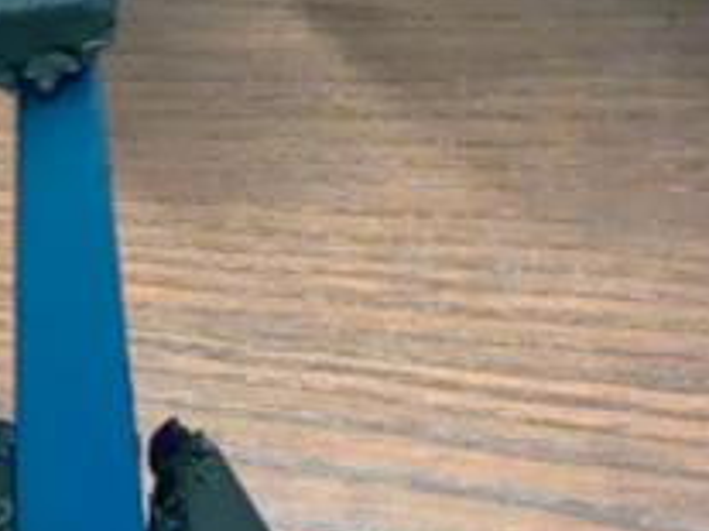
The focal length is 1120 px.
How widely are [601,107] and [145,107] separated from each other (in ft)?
0.41

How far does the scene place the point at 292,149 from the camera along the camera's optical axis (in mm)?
318

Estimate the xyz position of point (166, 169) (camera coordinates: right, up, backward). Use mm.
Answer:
(-54, 27, -319)

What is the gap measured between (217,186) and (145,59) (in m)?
0.04

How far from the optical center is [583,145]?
314mm

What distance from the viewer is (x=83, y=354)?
0.261ft

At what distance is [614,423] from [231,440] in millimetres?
96

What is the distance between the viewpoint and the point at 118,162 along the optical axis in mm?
321

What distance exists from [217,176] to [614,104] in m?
0.11

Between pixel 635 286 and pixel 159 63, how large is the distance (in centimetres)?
14.1

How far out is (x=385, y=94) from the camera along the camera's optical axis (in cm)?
31.9

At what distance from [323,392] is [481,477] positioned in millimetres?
44

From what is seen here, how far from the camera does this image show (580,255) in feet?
1.02

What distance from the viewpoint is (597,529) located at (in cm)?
30.0

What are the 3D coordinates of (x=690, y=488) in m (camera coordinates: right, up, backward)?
(0.077, -0.052, -0.301)

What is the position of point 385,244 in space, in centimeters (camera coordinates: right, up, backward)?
(0.7, 0.6, -31.3)

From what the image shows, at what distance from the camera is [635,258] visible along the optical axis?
1.015 feet

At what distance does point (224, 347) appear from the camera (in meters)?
0.31
